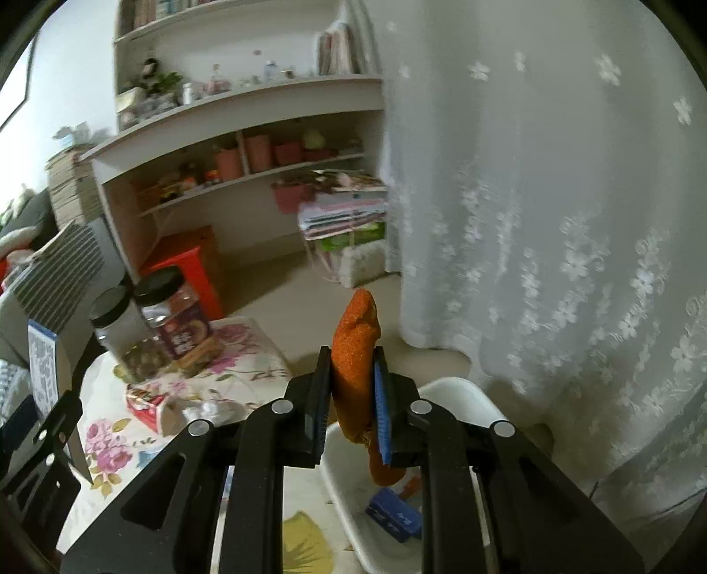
Input: closest to cam between point (300, 118) and point (441, 358)?
Output: Point (441, 358)
Input: How far does point (519, 181) lie from the point of view of this shot? A rough figure will do.
Output: 321 millimetres
Input: How much larger is the depth of point (295, 170) than that of point (431, 351)? A rough figure will do.
Output: 401 millimetres
Input: Depth-wise, point (267, 211) or point (543, 259): which comes first?
Output: Point (543, 259)
